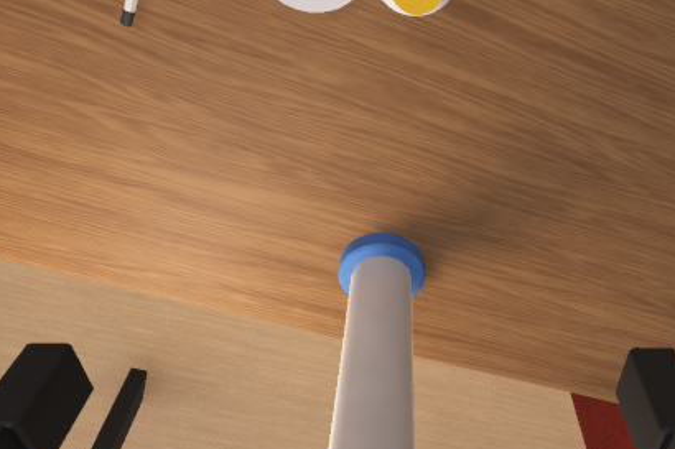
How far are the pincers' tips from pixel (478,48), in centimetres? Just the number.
38.7
